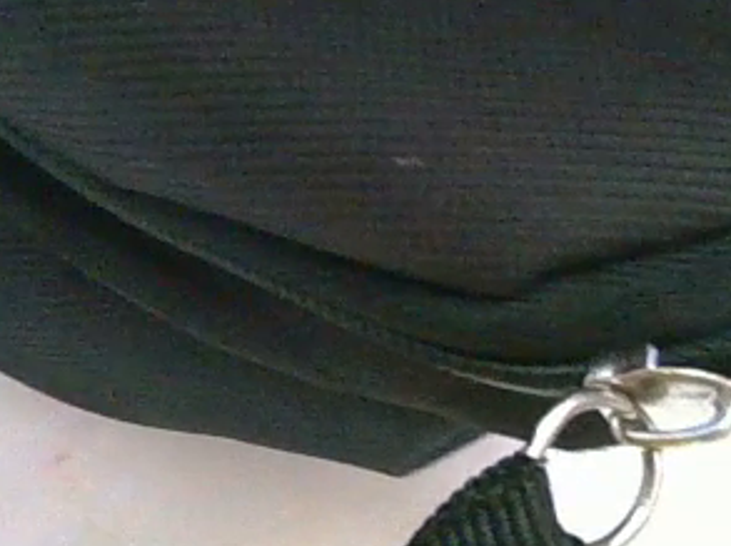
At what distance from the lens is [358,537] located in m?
0.142

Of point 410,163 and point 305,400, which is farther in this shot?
point 305,400

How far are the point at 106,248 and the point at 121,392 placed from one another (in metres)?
0.026

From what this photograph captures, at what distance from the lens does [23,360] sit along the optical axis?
0.126 m

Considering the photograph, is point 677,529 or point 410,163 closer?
point 410,163

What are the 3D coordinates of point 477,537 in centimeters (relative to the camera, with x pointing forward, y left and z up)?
(7.5, -0.9, -2.0)

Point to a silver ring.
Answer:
(639, 442)

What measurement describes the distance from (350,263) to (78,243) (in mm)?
38

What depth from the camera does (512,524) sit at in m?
0.074

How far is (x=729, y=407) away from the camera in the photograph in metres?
0.080

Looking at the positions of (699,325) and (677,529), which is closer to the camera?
(699,325)

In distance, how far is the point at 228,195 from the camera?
3.55 inches

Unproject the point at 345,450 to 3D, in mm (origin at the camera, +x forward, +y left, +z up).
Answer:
(132, 3, -24)

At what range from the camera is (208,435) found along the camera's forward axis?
0.140 metres

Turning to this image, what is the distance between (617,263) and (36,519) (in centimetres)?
9.3

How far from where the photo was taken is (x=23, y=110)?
3.72 inches

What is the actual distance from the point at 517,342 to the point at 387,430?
4.5 centimetres

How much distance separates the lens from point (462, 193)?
0.278 ft
